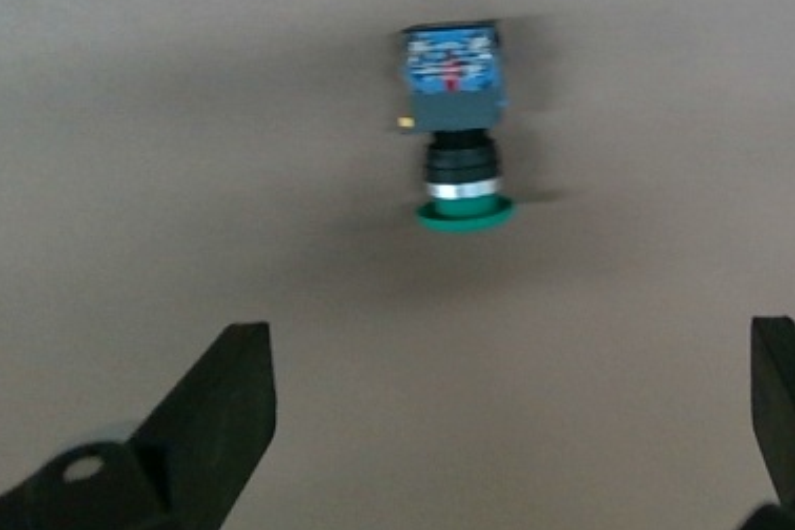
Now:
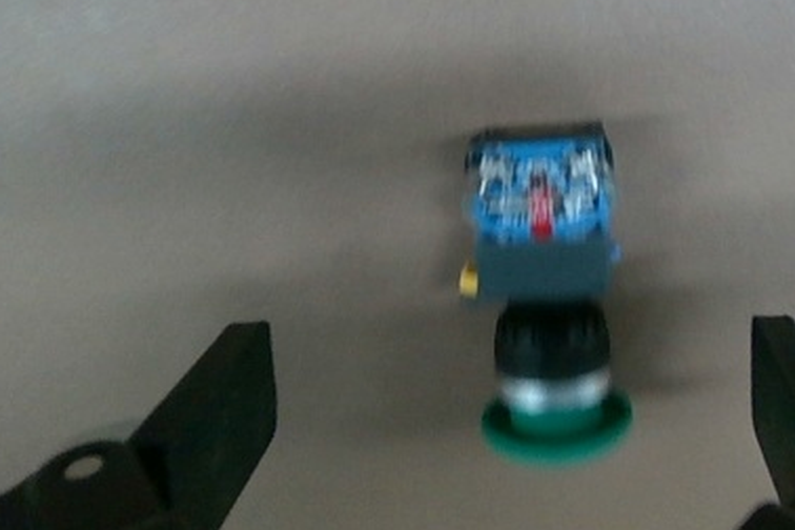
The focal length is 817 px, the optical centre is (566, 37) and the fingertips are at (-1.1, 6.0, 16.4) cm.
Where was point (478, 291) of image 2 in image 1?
[410, 124]
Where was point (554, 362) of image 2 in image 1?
[462, 171]
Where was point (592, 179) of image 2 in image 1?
[485, 53]
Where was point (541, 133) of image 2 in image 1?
[453, 26]
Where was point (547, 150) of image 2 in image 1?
[456, 35]
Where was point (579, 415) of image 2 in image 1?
[479, 204]
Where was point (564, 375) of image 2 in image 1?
[470, 180]
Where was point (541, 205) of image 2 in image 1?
[451, 70]
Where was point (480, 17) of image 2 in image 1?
out of view
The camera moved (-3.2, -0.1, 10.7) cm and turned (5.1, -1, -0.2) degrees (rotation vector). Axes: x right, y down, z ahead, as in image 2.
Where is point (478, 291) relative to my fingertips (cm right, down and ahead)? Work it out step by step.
Match in image 1: (410, 124)
Lens distortion: small
Without the rotation = (410, 124) rotated by (-5.1, 1, 0.2) degrees = (422, 198)
Parallax in y = 198 - 291 = -93 px
Pixels from centre = 198 - 37 = 161 px
Depth = (focal length · move down - pixels from centre · move ahead) / parallax = (817 · (-0.1) - 161 · 10.7) / (-93) = (-81.7 - 1722.7) / (-93) = -1804.4 / (-93) = 19.4 cm
Right of the camera = (x - centre x) · depth / focal length = (478 - 566) · 19.4 / 817 = -2.1 cm
Down from the camera = (y - centre y) · depth / focal length = (291 - 37) · 19.4 / 817 = 6.0 cm
From the fingertips = (right, down, depth) - fingertips = (-2.1, 6.0, 19.4) - (-1.1, 6.0, 16.4) = (-1.0, 0.0, 3.0) cm
Between the fingers? no
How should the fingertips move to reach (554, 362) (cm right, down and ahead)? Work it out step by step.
Match in image 1: (462, 171)
Lens distortion: small
Without the rotation = (462, 171) rotated by (-5.1, 1, 0.2) degrees = (474, 246)
Parallax in y = 246 - 362 = -116 px
Pixels from centre = 246 - 37 = 209 px
Depth = (focal length · move down - pixels from centre · move ahead) / parallax = (817 · (-0.1) - 209 · 10.7) / (-116) = (-81.7 - 2236.3) / (-116) = -2318 / (-116) = 20.0 cm
Right of the camera = (x - centre x) · depth / focal length = (554 - 566) · 20.0 / 817 = -0.3 cm
Down from the camera = (y - centre y) · depth / focal length = (362 - 37) · 20.0 / 817 = 8.0 cm
From the fingertips = (right, down, depth) - fingertips = (-0.3, 8.0, 20.0) - (-1.1, 6.0, 16.4) = (0.8, 2.0, 3.6) cm
Between the fingers? no
